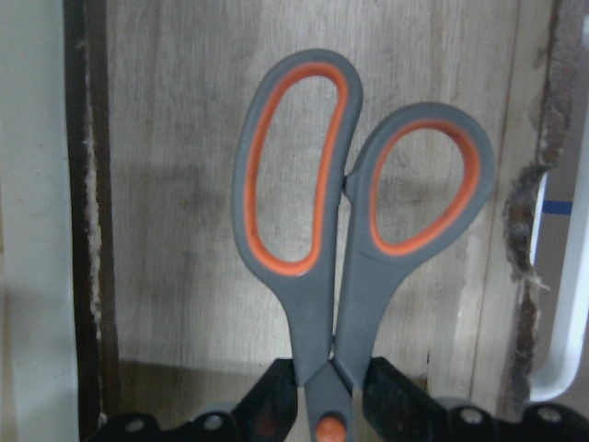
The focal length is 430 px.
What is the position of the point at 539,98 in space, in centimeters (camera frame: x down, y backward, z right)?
(-4.5, -15.6, 8.9)

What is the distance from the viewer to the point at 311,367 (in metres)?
0.150

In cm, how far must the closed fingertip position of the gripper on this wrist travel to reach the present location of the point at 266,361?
8.5

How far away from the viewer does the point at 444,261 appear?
0.220 m

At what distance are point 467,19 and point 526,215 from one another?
0.331 feet

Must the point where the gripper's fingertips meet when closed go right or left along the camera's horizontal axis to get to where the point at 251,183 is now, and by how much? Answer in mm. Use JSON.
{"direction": "left", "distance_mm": 27}

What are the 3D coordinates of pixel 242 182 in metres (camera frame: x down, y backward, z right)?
(-0.013, -0.144, -0.018)

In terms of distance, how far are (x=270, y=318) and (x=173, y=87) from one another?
0.131 m

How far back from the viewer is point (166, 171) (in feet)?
0.734

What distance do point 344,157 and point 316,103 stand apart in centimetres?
8.4

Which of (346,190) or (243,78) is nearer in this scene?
(346,190)

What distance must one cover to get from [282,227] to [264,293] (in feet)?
0.123

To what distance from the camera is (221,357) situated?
0.239 metres

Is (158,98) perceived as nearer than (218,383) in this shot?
Yes

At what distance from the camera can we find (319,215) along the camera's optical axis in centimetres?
14.1

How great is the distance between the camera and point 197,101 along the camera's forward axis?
21.7cm

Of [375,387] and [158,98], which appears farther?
[158,98]

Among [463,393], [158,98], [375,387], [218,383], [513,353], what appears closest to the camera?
[375,387]

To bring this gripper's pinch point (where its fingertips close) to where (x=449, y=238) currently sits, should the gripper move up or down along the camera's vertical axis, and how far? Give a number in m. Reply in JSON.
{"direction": "up", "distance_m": 0.053}

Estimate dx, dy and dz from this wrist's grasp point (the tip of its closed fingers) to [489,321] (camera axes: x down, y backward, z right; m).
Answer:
(-0.016, -0.018, 0.069)

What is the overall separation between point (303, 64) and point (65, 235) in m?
0.097

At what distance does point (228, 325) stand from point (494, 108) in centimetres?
17.1

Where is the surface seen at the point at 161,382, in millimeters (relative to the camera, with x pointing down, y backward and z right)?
(91, -244, -77)

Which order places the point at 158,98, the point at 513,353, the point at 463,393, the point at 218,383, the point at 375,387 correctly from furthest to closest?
the point at 218,383, the point at 158,98, the point at 463,393, the point at 513,353, the point at 375,387

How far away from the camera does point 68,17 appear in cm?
13.6

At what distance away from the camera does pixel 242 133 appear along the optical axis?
0.467 feet

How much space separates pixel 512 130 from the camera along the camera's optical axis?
0.568ft
